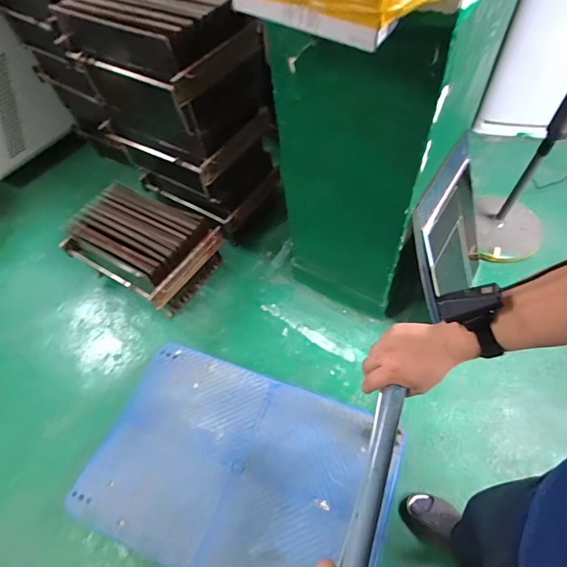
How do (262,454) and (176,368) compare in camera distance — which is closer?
(262,454)

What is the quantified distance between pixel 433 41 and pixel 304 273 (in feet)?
3.179

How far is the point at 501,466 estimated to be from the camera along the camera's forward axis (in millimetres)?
1168

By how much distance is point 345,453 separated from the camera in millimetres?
1067

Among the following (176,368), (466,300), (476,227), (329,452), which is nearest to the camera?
(466,300)

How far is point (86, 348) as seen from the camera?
5.160 feet

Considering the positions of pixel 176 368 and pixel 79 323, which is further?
pixel 79 323

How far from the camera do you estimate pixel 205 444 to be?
3.726 ft

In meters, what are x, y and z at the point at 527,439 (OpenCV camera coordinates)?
(0.815, 0.521, 1.200)

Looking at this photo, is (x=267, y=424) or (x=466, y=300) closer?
(x=466, y=300)

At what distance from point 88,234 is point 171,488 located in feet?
3.284

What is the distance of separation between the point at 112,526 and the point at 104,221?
42.68 inches

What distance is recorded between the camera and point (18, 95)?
75.72 inches

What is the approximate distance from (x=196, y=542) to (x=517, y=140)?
2689 mm

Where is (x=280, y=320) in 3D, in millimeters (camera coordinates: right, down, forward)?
(-9, 154, 1544)

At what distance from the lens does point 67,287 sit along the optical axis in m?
1.748

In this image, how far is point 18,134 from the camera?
2.029 m

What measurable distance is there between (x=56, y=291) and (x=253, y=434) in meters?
1.213

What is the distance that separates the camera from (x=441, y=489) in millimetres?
1130

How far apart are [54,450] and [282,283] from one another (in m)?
1.078

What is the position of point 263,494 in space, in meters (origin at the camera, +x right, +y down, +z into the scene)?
(-0.055, 0.582, 1.011)

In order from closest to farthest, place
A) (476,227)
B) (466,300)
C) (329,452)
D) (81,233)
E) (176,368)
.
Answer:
(466,300) < (329,452) < (176,368) < (81,233) < (476,227)

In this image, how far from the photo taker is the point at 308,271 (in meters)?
1.539
